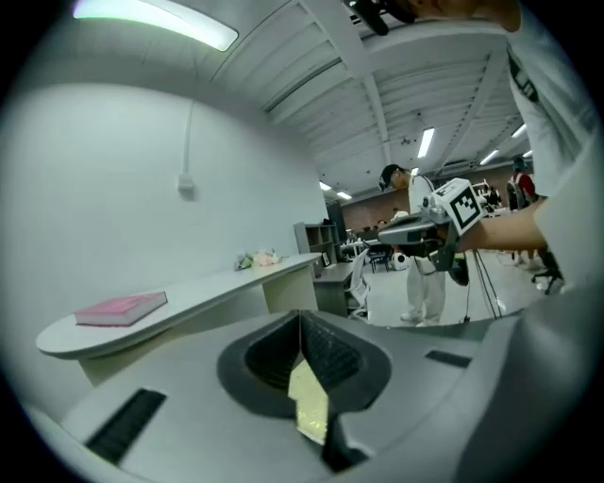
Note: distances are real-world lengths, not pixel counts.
Q: distance between the point at 290,293 and the point at 372,202? Tell me briefly.

Looks like 517 cm.

How far back from the lens is the point at 290,293? Tell me briefly.

Estimated at 66 cm.

What distance separates the point at 379,199 from the point at 417,297? Tell me briefly.

Best guess: 450 cm.

Range to the point at 377,142? Answer in a sentence.

That's 250 cm.

So how far away from us is the point at 379,199 in this picture? Answer in a sentence.

It's about 469 cm away.

depth from camera for the point at 366,210
Tell me briefly.

Depth: 489 cm.

